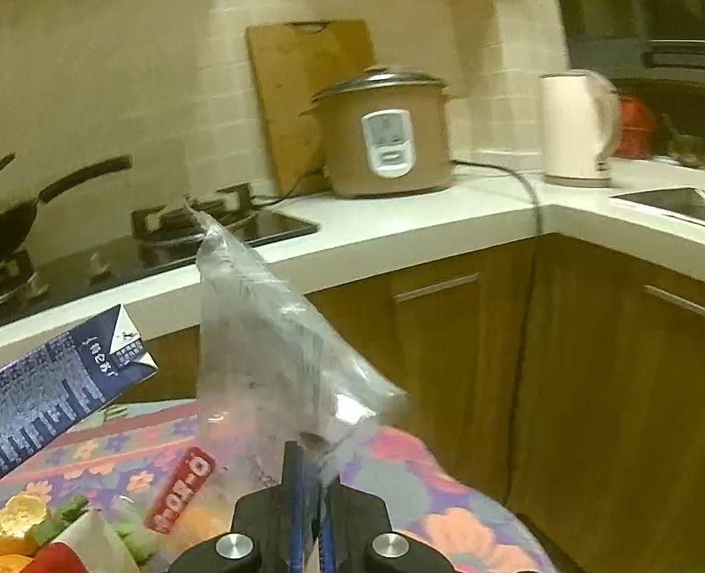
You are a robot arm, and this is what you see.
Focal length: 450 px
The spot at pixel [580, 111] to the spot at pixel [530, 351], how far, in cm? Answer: 48.6 cm
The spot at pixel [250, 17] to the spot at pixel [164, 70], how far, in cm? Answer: 24.4 cm
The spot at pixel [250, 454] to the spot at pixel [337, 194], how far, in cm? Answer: 84.1 cm
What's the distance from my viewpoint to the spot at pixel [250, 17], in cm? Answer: 94.5 cm
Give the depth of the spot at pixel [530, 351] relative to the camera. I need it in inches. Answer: 29.0 in
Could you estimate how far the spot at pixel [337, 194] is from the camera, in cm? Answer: 92.6 cm
